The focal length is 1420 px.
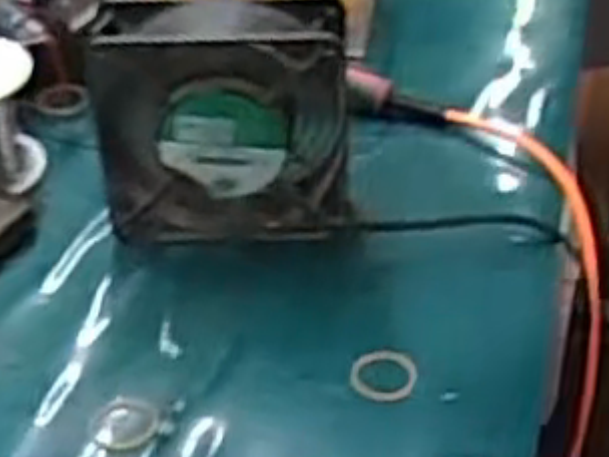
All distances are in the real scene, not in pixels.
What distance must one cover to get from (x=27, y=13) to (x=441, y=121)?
26.2cm

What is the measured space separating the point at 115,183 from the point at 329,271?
11.6 centimetres

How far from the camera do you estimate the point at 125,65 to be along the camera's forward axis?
652 millimetres

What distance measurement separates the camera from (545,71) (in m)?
0.855

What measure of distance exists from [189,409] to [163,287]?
97 mm

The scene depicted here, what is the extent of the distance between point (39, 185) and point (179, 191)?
0.333ft

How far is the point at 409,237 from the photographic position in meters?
0.703

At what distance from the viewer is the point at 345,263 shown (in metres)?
0.699

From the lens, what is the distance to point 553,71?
85.1 centimetres

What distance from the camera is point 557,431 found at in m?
0.777

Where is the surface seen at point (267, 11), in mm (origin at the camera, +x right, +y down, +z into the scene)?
(-17, -102, 664)

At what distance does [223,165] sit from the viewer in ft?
2.267

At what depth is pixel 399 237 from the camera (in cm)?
70.3

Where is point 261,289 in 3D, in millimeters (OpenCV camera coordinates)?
(-21, 30, 697)

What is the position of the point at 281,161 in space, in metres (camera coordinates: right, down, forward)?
(-0.011, -0.033, 0.695)

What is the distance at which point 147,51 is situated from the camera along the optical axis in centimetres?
64.7
